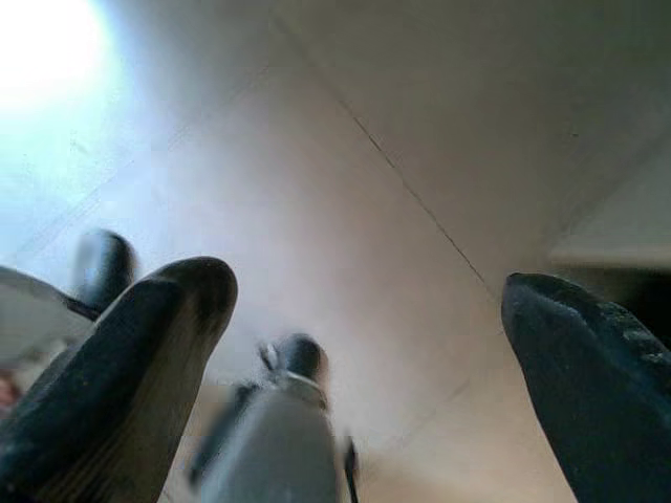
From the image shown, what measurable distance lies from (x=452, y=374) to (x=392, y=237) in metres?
0.239

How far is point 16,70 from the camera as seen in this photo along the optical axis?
627 mm

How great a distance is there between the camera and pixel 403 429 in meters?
0.669

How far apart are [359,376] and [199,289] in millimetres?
616

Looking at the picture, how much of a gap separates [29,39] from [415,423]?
82.6cm

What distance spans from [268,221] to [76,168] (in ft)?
0.982

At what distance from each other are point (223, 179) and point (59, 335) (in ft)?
1.030

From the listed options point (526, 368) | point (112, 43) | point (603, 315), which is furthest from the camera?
point (112, 43)

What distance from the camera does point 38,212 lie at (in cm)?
63.3

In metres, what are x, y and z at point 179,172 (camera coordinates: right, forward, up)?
(-0.237, 0.643, 0.113)

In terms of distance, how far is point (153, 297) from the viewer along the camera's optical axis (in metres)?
0.070

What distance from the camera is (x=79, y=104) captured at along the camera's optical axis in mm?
633

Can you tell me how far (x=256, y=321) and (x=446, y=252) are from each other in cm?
31.5

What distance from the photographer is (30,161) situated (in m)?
0.632

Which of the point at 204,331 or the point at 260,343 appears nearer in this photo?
the point at 204,331

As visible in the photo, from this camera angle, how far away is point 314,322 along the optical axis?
657mm

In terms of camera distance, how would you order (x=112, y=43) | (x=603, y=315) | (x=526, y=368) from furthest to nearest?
(x=112, y=43), (x=526, y=368), (x=603, y=315)

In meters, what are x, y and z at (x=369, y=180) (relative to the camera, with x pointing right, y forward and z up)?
(0.052, 0.658, 0.102)

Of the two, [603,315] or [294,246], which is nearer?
[603,315]

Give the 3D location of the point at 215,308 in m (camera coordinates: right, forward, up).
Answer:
(-0.025, 0.087, -0.013)

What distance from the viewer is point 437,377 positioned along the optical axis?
671mm

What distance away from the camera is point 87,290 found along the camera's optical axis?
1.951 ft
